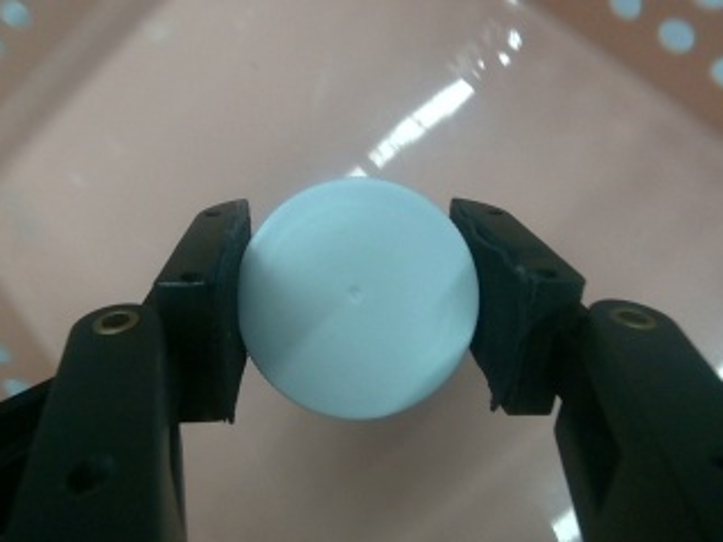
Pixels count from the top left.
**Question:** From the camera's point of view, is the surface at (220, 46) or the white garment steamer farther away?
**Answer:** White garment steamer not found.

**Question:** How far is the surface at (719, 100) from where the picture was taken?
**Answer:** 13.0 cm.

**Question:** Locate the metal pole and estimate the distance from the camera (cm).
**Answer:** Not in frame.

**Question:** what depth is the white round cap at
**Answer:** 7.5 cm.

